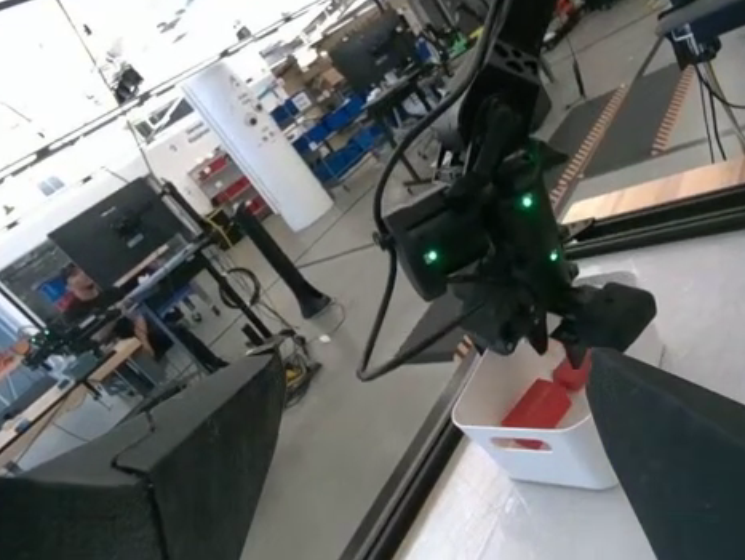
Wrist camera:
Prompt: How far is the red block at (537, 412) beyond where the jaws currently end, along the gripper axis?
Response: The approach-axis offset between the TCP and the red block at (537, 412) is 31.9 centimeters.

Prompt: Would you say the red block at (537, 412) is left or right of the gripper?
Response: Aligning the TCP with the red block at (537, 412) requires a shift to the right.

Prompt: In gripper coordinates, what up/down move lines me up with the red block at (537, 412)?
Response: The up/down move of the end effector in its own frame that lines it up with the red block at (537, 412) is 22.9 centimeters down.

